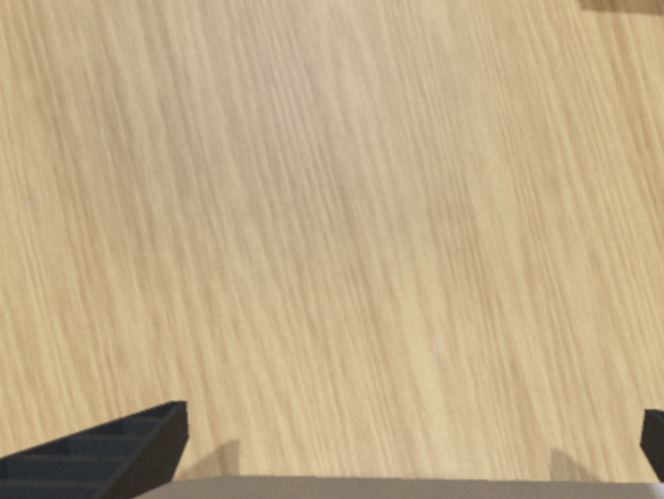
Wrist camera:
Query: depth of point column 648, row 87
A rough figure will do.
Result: 198mm
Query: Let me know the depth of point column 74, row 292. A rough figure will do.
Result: 193mm
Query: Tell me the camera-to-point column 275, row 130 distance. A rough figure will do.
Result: 195mm
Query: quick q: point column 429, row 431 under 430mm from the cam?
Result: yes
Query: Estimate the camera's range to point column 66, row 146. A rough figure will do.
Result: 194mm
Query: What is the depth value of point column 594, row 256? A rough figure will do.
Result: 195mm
